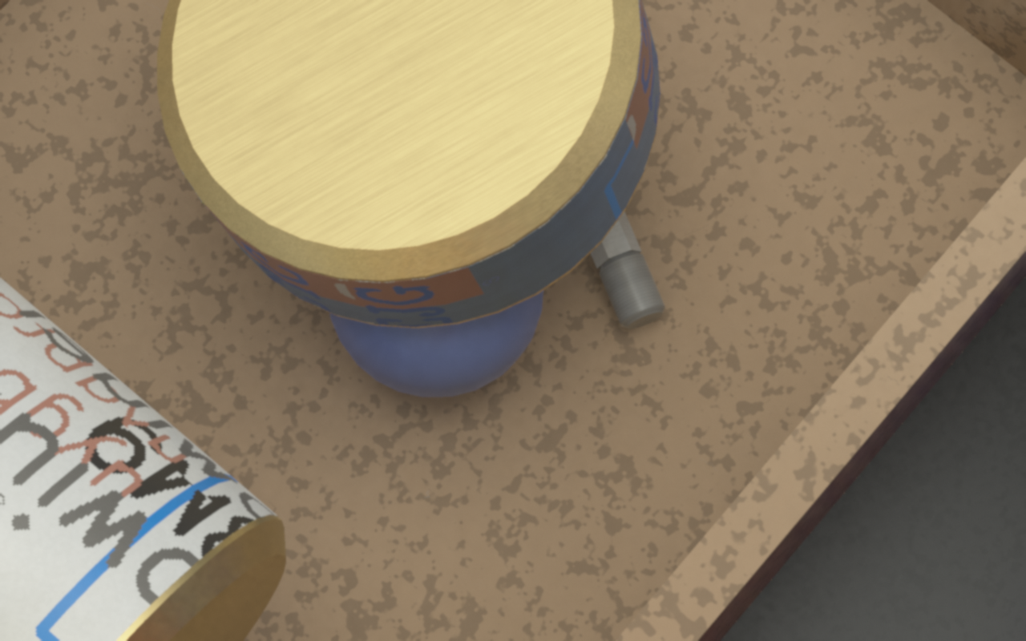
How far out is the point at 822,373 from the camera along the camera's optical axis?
0.510m

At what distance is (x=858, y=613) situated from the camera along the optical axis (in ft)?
1.652

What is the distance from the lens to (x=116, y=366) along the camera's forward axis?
20.13 inches

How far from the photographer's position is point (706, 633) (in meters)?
0.433

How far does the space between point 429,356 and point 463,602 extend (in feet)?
0.169

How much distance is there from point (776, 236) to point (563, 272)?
7.0 cm

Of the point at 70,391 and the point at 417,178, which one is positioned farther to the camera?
the point at 417,178

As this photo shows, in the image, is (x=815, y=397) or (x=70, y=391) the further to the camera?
(x=815, y=397)

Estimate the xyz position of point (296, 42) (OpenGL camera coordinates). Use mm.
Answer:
(-37, 48, -453)

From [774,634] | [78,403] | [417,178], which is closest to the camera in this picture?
[78,403]

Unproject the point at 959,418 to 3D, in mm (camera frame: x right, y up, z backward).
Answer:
(86, -19, -513)

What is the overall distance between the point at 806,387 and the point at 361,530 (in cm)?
9.0

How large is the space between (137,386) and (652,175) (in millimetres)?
109

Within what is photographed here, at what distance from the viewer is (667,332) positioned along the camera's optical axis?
1.682 ft

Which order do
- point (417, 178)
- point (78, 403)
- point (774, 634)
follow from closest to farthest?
point (78, 403), point (417, 178), point (774, 634)

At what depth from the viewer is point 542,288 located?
46.4 centimetres

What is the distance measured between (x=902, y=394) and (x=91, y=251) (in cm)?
17.0

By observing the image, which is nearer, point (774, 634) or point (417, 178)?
point (417, 178)

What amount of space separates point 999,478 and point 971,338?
0.028m

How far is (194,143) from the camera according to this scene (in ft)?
1.478

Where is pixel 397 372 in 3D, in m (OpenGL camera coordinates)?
(-0.021, -0.010, -0.483)

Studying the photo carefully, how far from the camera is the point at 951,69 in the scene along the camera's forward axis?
1.727 ft

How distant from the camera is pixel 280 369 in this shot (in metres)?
0.511
